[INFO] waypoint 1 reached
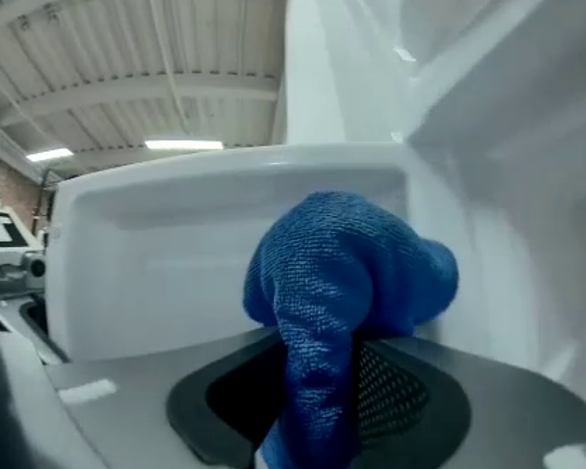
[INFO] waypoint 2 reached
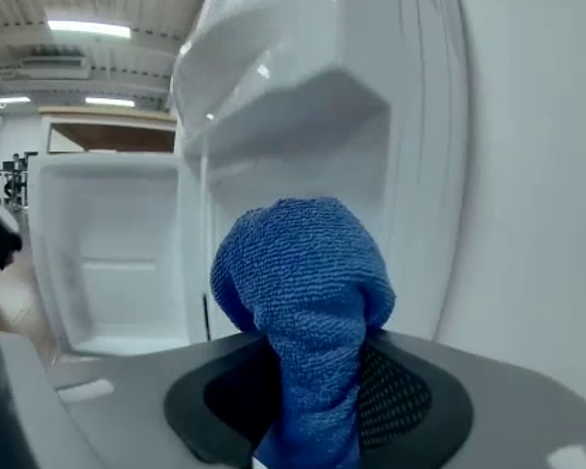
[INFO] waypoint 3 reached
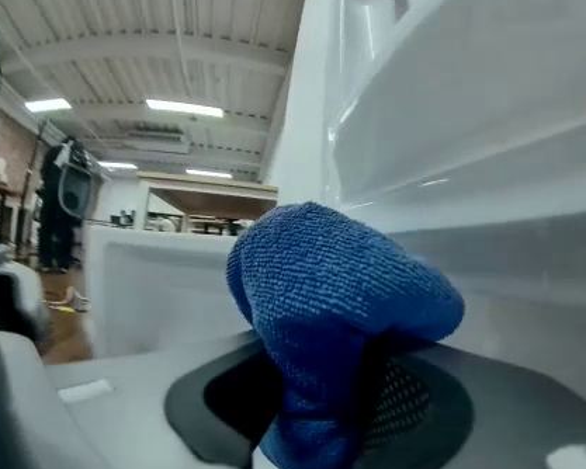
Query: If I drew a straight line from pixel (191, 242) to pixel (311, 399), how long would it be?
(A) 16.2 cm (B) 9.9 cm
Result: (A)
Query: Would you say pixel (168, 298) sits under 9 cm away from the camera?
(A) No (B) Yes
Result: (A)
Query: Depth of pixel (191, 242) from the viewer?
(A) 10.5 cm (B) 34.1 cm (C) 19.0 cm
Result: (C)
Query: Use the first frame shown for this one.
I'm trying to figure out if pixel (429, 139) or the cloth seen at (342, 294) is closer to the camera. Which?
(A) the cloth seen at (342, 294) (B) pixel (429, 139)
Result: (A)
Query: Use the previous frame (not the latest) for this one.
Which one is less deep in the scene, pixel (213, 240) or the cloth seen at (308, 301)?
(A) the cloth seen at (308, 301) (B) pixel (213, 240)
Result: (A)
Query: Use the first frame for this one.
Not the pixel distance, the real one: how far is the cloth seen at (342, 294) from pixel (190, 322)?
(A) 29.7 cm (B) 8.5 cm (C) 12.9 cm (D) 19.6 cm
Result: (C)
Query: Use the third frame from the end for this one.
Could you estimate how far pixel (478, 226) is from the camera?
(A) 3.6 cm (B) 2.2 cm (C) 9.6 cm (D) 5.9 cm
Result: (C)
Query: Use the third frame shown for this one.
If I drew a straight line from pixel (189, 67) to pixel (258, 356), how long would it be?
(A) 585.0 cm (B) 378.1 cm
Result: (B)
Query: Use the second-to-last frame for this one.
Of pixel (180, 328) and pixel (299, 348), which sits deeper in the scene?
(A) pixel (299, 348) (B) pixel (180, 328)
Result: (B)
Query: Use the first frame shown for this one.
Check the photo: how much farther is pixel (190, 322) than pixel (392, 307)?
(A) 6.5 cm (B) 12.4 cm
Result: (A)
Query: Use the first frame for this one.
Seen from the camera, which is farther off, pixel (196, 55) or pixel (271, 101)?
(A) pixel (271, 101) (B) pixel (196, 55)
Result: (A)
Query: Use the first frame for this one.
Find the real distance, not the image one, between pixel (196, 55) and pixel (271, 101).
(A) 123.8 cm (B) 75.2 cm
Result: (A)
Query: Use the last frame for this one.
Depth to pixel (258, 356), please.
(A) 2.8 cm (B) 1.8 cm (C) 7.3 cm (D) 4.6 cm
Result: (C)
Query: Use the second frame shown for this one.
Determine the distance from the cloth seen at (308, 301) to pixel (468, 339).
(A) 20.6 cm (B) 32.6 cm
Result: (B)
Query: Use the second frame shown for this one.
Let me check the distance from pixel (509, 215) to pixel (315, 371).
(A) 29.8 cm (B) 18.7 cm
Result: (A)
